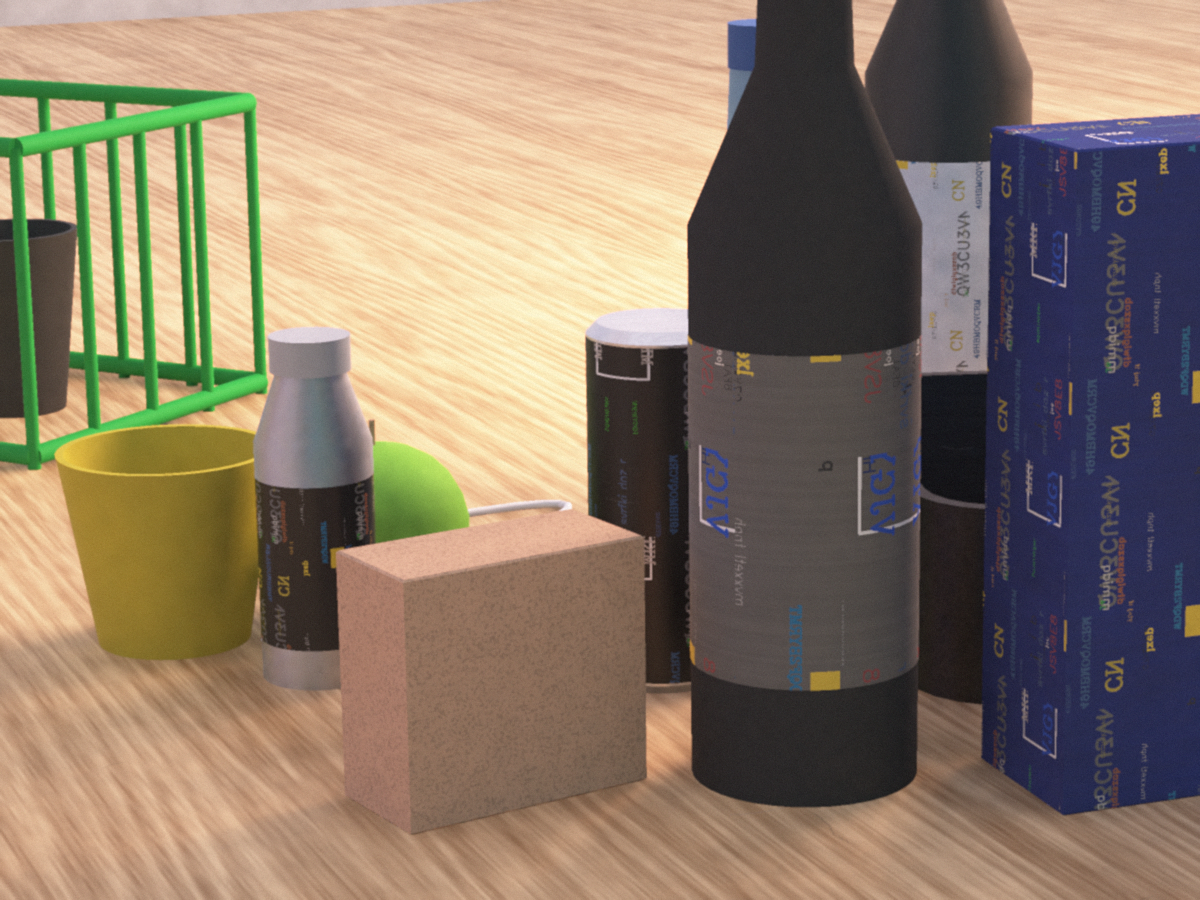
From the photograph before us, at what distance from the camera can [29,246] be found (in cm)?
154.0

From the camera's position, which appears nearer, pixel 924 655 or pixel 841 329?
pixel 841 329

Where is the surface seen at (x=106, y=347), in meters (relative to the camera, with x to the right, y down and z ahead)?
(-0.280, -0.058, 1.740)

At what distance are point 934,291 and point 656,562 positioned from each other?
326mm

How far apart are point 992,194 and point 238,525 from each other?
330 millimetres

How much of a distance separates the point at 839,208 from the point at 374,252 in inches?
43.35

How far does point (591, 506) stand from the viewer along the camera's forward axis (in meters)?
1.113

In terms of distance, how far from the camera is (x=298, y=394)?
110.5cm

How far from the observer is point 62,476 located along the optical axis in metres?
1.157

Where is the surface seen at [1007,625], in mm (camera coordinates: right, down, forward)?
(134, 58, 1010)

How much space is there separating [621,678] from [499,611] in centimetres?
5.6

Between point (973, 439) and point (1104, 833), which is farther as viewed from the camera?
point (973, 439)

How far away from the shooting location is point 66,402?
5.226 feet

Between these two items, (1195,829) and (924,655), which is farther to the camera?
(924,655)

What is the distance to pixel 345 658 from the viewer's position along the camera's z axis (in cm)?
99.8

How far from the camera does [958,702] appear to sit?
3.607 ft

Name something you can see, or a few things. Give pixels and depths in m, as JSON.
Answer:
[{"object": "box", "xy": [492, 668], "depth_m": 0.982}, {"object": "cup", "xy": [165, 537], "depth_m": 1.143}]

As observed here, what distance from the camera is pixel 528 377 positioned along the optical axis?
1.645m
